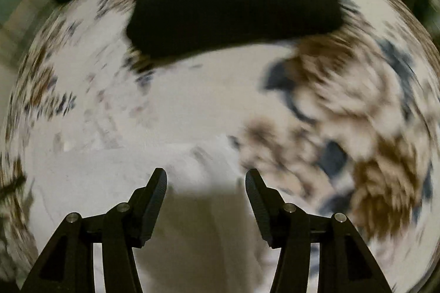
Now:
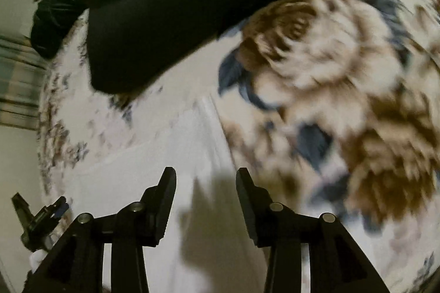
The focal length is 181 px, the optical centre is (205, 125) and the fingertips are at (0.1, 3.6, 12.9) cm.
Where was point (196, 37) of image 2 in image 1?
[249, 34]
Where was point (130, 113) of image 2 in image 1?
[149, 78]
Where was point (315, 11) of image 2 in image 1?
[356, 58]
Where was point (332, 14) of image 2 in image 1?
[367, 65]
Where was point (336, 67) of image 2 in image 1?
[361, 105]
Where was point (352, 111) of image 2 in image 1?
[365, 142]
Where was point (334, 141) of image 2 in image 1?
[347, 161]
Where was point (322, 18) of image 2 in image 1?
[359, 65]
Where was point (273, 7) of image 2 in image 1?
[324, 39]
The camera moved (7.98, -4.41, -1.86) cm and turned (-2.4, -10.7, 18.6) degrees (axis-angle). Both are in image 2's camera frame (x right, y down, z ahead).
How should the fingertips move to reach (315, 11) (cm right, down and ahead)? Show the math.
Same point in image 1: (356, 58)
Lens distortion: too large to triangulate
Depth ≈ 16.5 cm
Right of the camera ≈ 14.3 cm
Down from the camera ≈ -14.8 cm
Offset = (right, down, depth) − fingertips = (14.3, -14.8, 16.5) − (0.1, 3.6, 12.9) = (14.2, -18.4, 3.6) cm
Between the fingers? no
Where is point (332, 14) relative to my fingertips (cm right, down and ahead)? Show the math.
Same point in image 1: (367, 65)
Lens distortion: too large to triangulate
Depth ≈ 15.4 cm
Right of the camera ≈ 16.5 cm
Down from the camera ≈ -14.4 cm
Offset = (right, down, depth) − fingertips = (16.5, -14.4, 15.4) − (0.1, 3.6, 12.9) = (16.4, -18.0, 2.5) cm
Between the fingers? no
